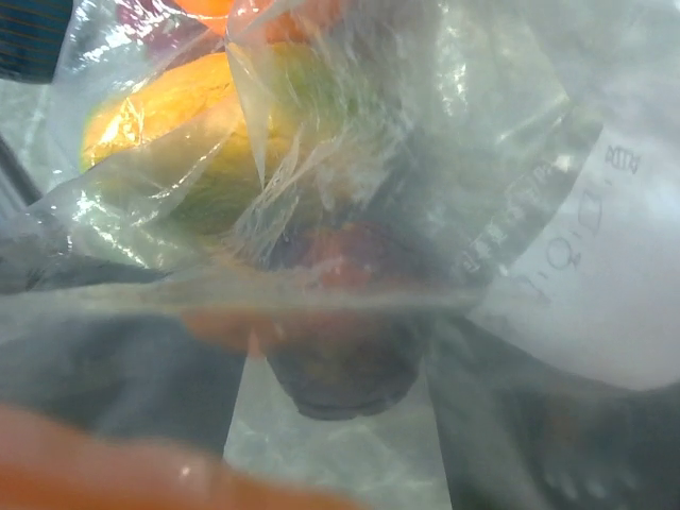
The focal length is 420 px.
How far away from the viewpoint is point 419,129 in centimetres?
15.9

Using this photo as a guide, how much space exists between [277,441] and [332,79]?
0.193 metres

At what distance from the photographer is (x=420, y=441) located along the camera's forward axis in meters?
0.181

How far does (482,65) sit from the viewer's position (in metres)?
0.144

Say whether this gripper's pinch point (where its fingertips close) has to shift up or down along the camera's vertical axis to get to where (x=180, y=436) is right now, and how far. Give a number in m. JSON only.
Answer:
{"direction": "down", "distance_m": 0.021}

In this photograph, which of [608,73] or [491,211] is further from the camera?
[491,211]

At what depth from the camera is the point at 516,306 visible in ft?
0.488

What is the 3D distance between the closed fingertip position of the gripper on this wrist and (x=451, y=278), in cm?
4.7

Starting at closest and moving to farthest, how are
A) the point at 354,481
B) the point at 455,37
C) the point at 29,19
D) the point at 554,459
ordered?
the point at 554,459, the point at 455,37, the point at 354,481, the point at 29,19

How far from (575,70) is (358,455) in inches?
7.25

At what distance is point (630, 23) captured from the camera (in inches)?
4.67

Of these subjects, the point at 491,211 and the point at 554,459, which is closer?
the point at 554,459

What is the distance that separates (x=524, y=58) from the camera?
0.446ft

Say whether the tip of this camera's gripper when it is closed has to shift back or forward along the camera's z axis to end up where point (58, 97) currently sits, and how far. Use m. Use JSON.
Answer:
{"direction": "forward", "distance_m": 0.175}

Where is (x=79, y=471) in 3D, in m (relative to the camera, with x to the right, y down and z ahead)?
(-0.039, 0.032, 0.060)

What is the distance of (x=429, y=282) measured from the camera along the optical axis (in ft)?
0.538

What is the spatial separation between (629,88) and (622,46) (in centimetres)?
1.3

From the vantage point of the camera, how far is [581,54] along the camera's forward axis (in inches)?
4.99

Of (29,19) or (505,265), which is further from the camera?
(29,19)

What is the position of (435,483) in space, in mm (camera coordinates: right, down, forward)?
(38, 100, 180)

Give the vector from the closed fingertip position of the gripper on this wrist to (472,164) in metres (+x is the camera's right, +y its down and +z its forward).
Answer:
(0.050, -0.051, 0.002)

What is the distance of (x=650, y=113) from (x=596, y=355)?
0.250 ft

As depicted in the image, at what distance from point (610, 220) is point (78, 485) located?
0.478ft

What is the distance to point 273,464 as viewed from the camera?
242mm

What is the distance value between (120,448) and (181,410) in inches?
0.93

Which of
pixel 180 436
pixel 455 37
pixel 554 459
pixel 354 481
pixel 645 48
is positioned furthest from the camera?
pixel 354 481

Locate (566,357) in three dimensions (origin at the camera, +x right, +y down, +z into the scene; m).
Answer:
(0.075, 0.036, 0.141)
